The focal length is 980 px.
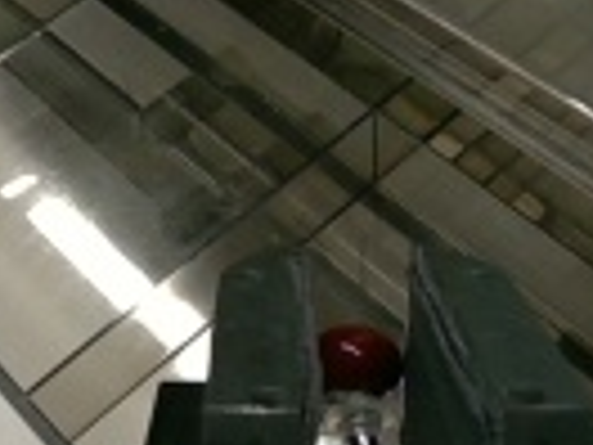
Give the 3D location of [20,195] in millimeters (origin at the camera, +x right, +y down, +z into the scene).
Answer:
(-73, -7, 255)

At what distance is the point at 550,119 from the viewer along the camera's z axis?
4.67 inches

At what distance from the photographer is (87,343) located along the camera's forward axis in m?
0.228

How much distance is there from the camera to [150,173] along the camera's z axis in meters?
0.240

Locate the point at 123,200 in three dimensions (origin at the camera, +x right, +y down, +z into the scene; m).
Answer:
(-0.045, -0.006, 0.252)

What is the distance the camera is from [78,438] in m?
0.213

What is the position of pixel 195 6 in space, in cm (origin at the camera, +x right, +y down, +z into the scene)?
(-1.8, -3.7, 17.2)

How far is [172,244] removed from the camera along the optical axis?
0.243 metres

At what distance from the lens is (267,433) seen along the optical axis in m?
0.073

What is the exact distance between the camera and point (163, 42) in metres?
0.188

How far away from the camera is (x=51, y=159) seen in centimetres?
26.2

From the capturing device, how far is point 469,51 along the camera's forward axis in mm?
127
